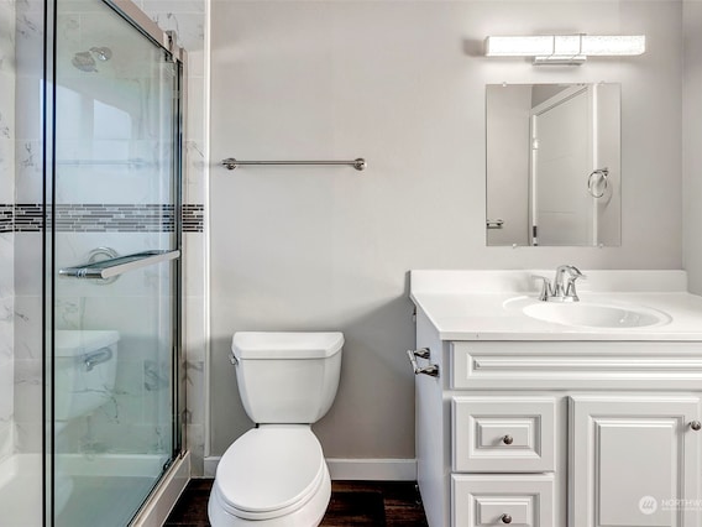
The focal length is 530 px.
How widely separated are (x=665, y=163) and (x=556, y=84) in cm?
55

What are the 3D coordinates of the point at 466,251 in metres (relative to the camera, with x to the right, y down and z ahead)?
(0.48, -0.05, 2.21)

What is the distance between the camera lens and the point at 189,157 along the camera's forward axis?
2143 mm

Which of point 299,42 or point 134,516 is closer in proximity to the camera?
point 134,516

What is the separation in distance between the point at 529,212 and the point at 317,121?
944 millimetres

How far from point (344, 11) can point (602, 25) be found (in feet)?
3.43

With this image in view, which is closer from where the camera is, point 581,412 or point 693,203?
point 581,412

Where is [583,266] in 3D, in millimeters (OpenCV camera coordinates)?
(959, 13, 2220)

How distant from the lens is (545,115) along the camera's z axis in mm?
2172

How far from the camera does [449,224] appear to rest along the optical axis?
2.20 metres

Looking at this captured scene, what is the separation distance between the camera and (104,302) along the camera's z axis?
1530 mm

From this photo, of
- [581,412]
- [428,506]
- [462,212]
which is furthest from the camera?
[462,212]

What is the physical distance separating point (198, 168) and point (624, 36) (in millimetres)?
1755

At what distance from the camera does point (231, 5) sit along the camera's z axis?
7.07ft

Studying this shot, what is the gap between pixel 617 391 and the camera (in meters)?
1.52

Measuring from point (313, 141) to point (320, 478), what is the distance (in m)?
1.29

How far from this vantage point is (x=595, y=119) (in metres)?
2.18

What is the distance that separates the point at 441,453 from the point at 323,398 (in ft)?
1.94

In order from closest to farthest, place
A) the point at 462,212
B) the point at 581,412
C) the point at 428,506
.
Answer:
the point at 581,412, the point at 428,506, the point at 462,212

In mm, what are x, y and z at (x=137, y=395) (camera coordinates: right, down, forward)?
(-723, 446, 1778)

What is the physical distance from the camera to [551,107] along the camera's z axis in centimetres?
217

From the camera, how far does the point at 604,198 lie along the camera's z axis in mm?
2189
